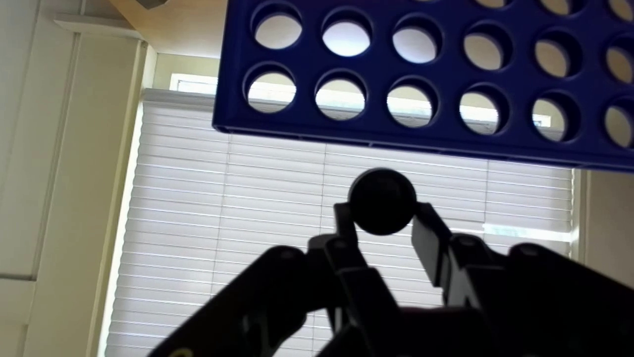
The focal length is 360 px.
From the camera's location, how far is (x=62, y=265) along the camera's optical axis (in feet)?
2.194

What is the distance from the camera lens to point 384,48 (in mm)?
177

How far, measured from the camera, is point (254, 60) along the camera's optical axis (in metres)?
0.175

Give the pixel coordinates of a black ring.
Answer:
[382,201]

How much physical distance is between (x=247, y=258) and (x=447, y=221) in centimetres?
39.7

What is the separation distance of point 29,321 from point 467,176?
2.845ft

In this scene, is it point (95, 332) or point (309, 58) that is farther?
point (95, 332)

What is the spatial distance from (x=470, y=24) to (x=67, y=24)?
0.802m

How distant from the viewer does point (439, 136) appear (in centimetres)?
17.2

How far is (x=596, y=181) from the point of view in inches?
28.45

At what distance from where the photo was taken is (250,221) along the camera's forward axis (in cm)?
70.3

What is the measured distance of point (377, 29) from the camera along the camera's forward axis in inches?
6.99

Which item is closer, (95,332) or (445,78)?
(445,78)

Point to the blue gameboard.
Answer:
(307, 61)

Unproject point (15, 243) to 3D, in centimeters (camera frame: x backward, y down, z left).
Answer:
(-67.5, 11.7, 56.4)

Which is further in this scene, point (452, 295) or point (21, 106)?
point (21, 106)

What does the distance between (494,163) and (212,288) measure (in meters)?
0.607

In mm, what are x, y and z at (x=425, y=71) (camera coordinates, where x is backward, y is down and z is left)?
(-176, -53, -51)

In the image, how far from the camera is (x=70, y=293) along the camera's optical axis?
0.663 meters
